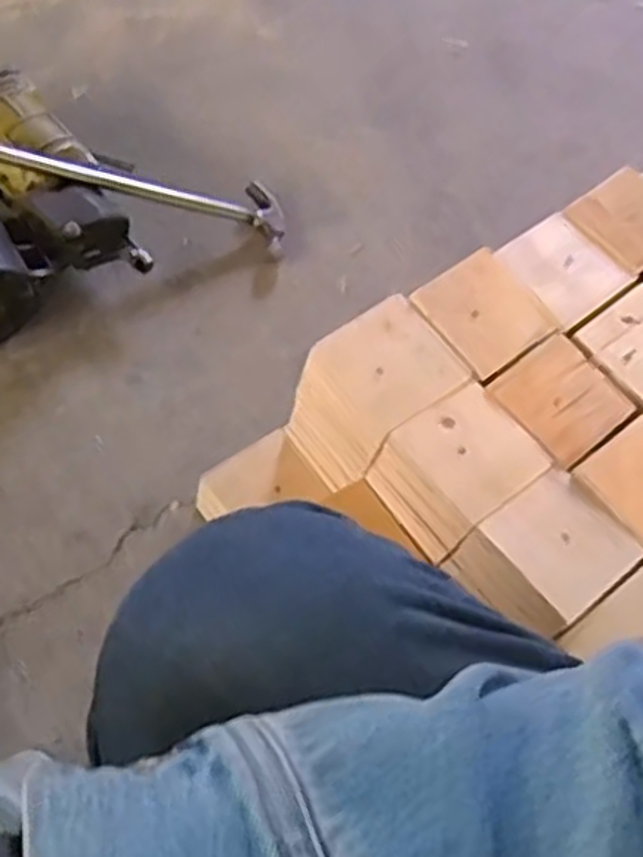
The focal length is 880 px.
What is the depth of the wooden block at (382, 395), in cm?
75.8
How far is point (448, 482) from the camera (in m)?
0.663
